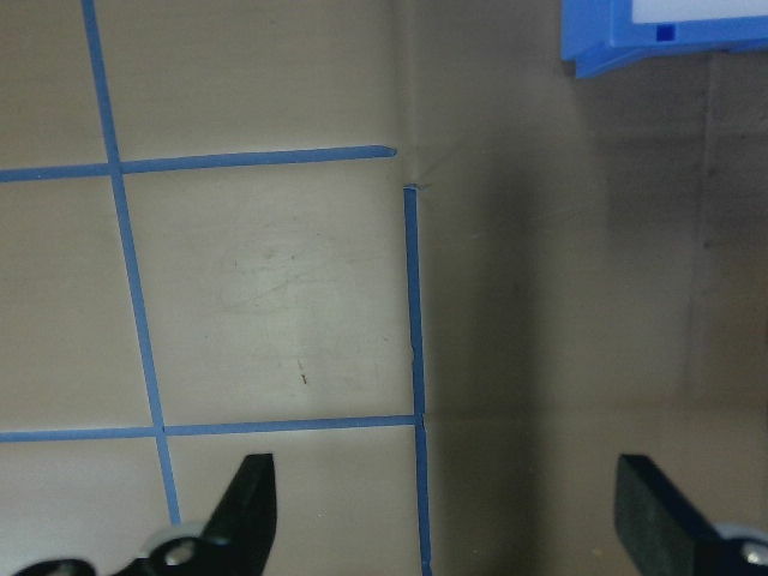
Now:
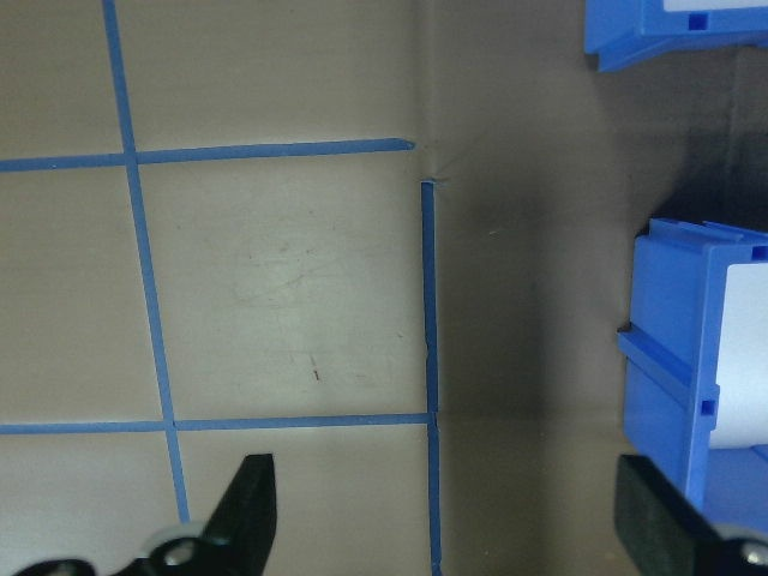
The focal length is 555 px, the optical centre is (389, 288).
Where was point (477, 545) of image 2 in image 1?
[465, 543]
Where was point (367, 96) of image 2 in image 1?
[349, 104]
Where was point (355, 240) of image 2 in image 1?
[340, 246]
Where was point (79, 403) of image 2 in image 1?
[69, 411]
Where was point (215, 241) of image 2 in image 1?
[201, 249]
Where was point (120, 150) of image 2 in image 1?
[104, 160]
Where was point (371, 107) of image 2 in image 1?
[353, 114]
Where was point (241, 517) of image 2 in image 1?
on the gripper
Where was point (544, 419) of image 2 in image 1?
[528, 418]
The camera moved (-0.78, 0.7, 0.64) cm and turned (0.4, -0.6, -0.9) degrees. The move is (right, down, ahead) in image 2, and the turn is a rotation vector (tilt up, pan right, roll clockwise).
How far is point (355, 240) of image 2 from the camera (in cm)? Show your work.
Same point in image 1: (340, 246)
Lens distortion: small
Corrected for the turn = (340, 246) rotated by (-0.4, 0.6, 0.9) degrees = (347, 249)
Shift in y = 249 − 240 = 9 px, too small to triangulate
Depth ≈ 46.1 cm
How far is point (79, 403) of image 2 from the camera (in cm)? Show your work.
Same point in image 1: (69, 411)
Lens distortion: small
Corrected for the turn = (69, 411) rotated by (-0.4, 0.6, 0.9) degrees = (74, 409)
Shift in y = 409 − 403 = 6 px, too small to triangulate
Depth ≈ 50.6 cm
